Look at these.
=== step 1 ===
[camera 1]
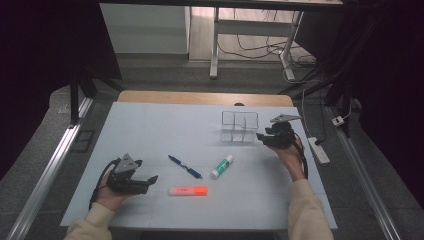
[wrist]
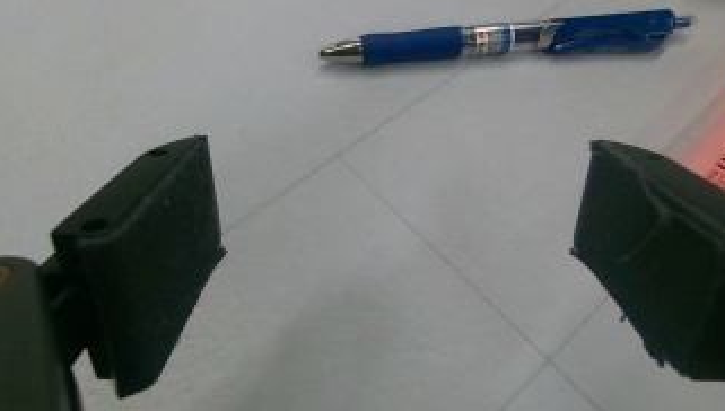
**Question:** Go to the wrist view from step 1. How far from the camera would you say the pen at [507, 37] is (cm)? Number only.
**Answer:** 18.9

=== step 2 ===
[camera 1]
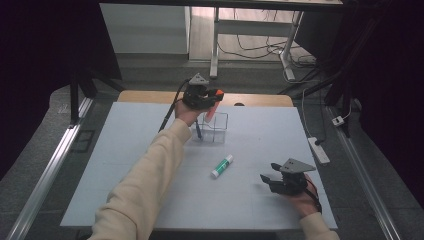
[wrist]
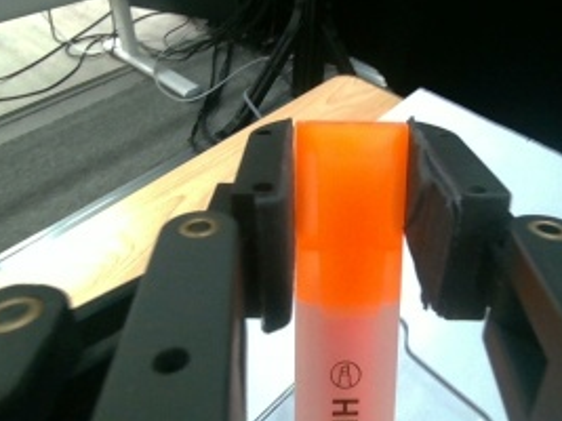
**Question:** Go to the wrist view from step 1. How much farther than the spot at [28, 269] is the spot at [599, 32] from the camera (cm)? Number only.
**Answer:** 11.8

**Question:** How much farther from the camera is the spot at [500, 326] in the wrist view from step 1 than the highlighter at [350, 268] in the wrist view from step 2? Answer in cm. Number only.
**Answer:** 5.1

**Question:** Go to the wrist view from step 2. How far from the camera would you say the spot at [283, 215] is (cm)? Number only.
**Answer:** 7.8

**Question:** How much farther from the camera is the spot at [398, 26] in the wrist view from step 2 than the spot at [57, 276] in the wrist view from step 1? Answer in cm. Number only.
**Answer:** 115.1

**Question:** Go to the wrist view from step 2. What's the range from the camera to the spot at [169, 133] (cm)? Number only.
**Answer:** 147.0

